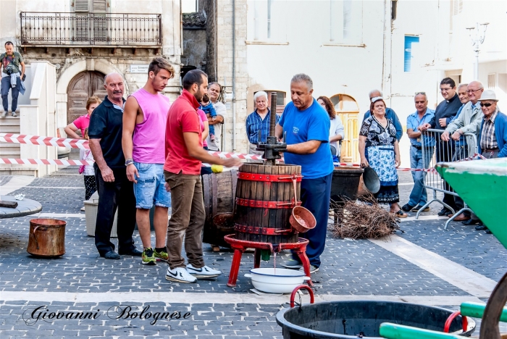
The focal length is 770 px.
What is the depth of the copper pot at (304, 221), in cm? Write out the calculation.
Edge pixels: (289, 220), (316, 220)
Actual span ≈ 23.9 cm
Apparent span = 316 - 289 = 27 px
Distance = focal length × actual span / apparent span = 770 × 23.9 / 27 = 681.6 cm
